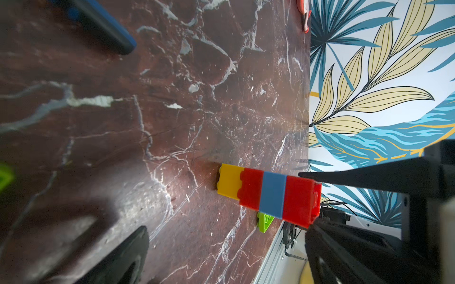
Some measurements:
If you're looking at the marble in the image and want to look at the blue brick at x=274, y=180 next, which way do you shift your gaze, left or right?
right

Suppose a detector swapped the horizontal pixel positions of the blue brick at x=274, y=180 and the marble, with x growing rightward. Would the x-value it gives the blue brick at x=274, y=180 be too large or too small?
too small

